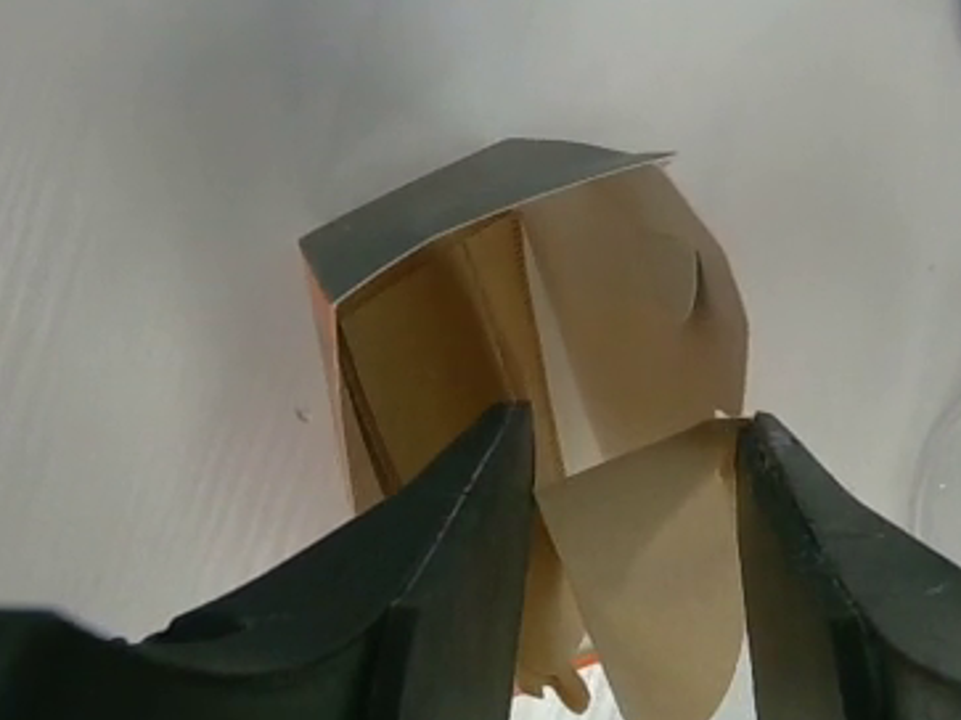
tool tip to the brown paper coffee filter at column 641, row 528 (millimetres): 13
